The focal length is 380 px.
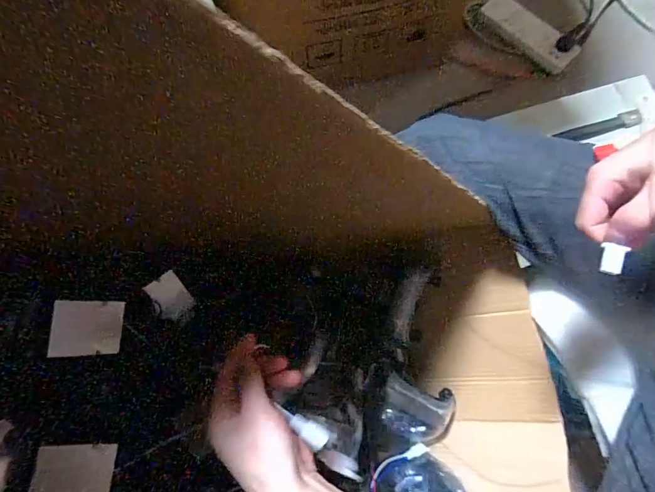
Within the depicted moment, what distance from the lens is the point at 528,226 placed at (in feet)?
1.39

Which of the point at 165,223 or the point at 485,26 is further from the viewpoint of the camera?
the point at 485,26

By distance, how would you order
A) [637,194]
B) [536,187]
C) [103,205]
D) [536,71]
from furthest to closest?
[536,71], [103,205], [536,187], [637,194]

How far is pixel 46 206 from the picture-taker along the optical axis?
0.44 metres

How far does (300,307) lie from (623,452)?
15.66 inches

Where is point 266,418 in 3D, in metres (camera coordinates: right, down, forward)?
(-0.040, 0.114, 0.251)

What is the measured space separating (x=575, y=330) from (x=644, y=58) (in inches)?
31.56

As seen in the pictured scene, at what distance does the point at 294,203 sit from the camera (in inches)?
20.58

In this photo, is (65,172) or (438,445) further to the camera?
(438,445)

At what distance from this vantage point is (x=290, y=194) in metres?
0.52

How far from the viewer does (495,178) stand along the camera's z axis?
41.5 cm

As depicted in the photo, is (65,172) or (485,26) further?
(485,26)

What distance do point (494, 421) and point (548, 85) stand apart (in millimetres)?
725

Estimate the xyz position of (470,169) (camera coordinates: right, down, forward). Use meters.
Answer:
(0.158, -0.085, 0.421)

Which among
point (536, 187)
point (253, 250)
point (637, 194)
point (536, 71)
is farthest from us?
point (536, 71)

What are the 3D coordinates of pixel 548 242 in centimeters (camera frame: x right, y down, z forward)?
(24.7, -0.4, 42.5)

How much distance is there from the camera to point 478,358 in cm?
54.1

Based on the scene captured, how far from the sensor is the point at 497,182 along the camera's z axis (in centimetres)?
41.5

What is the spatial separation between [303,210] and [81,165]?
10.60 inches

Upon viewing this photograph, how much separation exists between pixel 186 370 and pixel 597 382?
0.51 metres

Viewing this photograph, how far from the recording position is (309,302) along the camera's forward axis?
0.55m

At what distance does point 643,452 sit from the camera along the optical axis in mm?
375

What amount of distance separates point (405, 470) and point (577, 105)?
2.156 feet
